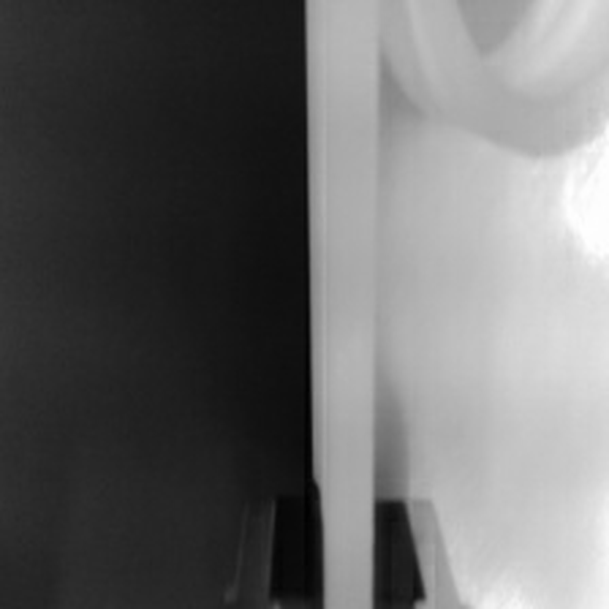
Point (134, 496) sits 10.6 centimeters from the camera.
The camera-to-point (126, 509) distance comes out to 10.6 centimeters.
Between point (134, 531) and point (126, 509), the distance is 0.4 centimeters.
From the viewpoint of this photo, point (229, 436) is 10.4 centimeters away.
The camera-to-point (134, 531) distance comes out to 10.7 centimeters.
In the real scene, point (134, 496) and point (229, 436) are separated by 2.5 centimeters, point to point.
